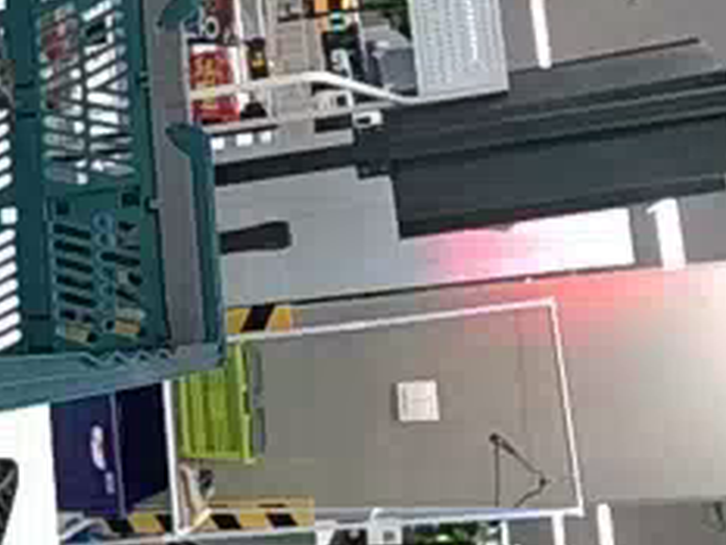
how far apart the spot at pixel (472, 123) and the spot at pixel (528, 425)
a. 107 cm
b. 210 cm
a.
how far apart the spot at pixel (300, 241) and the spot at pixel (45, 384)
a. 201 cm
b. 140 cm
a.
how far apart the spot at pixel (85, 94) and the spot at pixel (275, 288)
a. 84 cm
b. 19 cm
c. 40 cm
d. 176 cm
d.
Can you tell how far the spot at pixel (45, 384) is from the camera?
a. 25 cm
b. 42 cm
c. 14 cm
a.
